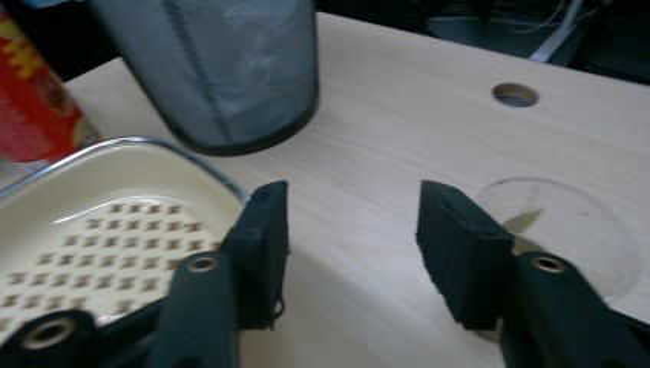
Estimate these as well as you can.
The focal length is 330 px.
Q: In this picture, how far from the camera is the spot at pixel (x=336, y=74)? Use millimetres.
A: About 440 millimetres
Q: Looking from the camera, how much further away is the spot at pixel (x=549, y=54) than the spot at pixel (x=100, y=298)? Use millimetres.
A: About 1350 millimetres
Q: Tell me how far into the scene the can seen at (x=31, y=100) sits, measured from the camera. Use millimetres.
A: About 238 millimetres
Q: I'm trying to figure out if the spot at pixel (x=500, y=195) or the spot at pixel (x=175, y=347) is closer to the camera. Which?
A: The spot at pixel (x=175, y=347)
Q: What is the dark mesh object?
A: It looks like a mesh waste bin with a plastic liner.
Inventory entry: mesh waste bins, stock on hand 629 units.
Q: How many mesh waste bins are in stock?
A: 629 units
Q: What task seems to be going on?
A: Robot gripper handling tabletop items
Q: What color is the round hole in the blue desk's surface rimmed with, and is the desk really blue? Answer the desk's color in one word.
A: Beige
